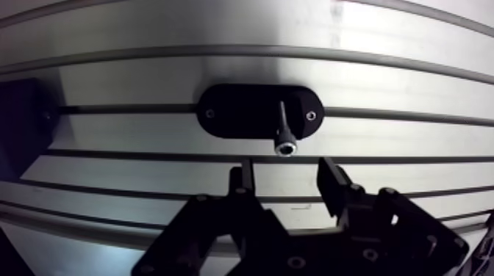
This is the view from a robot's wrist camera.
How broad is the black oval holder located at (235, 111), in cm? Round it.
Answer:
4 centimetres
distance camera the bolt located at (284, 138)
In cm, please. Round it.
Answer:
19 centimetres
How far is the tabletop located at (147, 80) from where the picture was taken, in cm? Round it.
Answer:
22 centimetres
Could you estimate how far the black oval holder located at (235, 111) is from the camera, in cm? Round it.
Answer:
22 centimetres
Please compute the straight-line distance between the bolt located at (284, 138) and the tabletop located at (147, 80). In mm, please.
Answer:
123 millimetres
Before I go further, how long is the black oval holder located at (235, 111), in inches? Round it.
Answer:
4 inches
